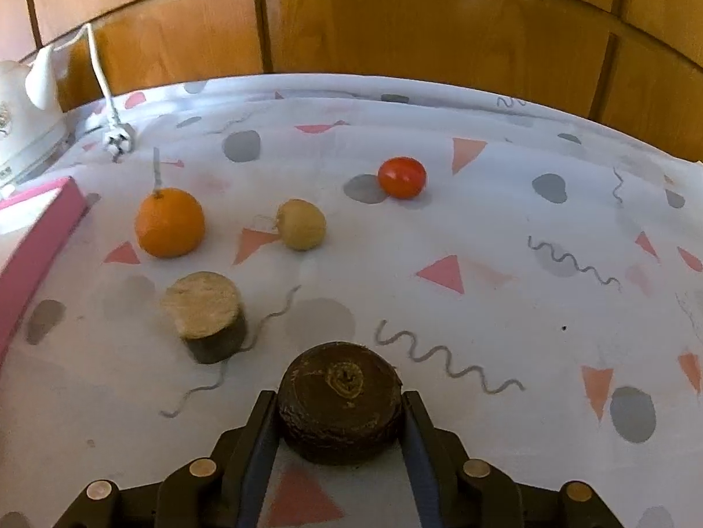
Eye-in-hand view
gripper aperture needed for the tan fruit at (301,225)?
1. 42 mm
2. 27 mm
2
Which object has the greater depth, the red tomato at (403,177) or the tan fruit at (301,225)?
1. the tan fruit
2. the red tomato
2
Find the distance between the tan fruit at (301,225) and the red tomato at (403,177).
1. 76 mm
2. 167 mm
1
